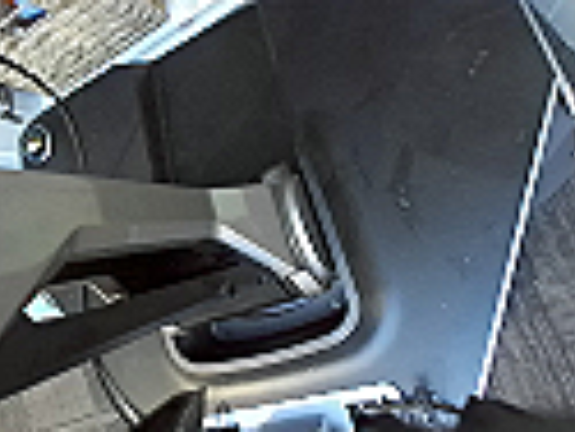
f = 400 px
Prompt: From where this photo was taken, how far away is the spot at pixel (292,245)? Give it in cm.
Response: 32.7 centimetres

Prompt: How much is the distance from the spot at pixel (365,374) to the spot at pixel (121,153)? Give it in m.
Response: 0.391 metres

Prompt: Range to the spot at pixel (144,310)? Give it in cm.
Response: 18.6 centimetres

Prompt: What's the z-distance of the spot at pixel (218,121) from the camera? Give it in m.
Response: 0.502 metres

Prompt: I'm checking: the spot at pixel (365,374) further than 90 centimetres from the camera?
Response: no

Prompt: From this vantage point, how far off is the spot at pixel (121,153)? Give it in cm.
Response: 51.1 centimetres

